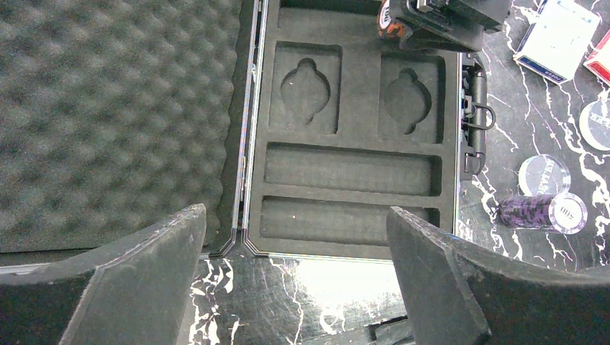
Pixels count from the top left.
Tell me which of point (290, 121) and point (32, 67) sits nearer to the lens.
point (32, 67)
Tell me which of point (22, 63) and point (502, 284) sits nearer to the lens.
point (502, 284)
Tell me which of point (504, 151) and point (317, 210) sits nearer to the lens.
point (317, 210)
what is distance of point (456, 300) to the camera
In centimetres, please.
8 centimetres
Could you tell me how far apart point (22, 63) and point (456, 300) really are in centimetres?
26 centimetres
